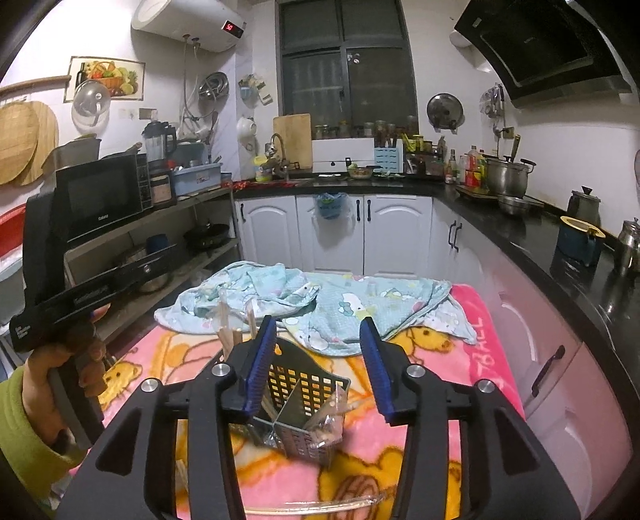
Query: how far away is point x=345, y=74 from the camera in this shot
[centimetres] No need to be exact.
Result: 160 centimetres.
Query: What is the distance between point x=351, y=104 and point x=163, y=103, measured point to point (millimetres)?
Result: 1439 millimetres.
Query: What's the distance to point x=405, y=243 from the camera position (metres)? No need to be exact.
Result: 1.41 metres.
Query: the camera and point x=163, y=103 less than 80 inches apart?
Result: Yes.
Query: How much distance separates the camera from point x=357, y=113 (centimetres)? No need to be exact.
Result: 172 centimetres.
